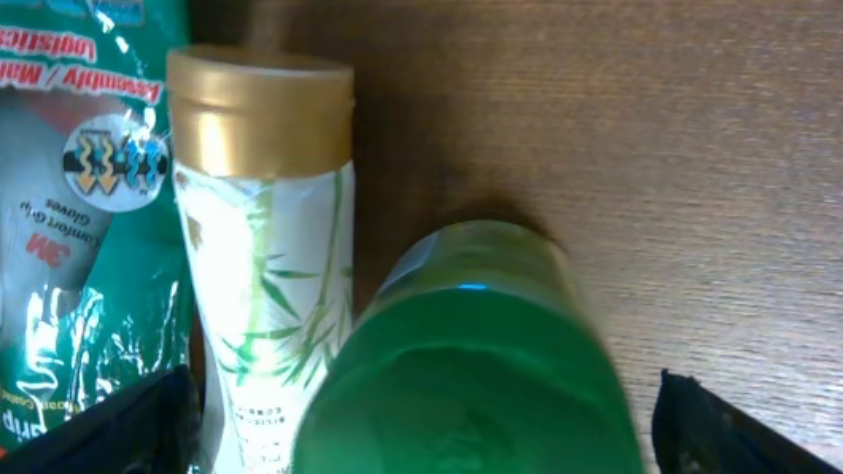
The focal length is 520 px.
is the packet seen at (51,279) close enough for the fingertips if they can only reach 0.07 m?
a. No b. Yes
a. No
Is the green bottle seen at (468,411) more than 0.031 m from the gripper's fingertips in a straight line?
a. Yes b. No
b. No
